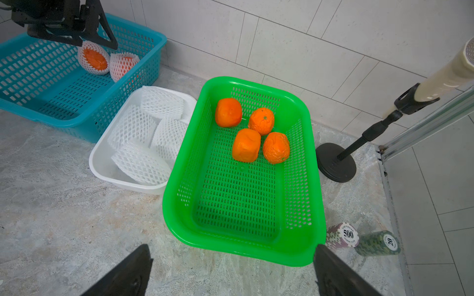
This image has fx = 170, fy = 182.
Which has the shorter real-world length, the green basket @ (237,208) or the orange @ (246,147)? -> The orange
The green basket @ (237,208) is the goal: which vertical direction on screen gets the orange @ (246,147) there? -> Down
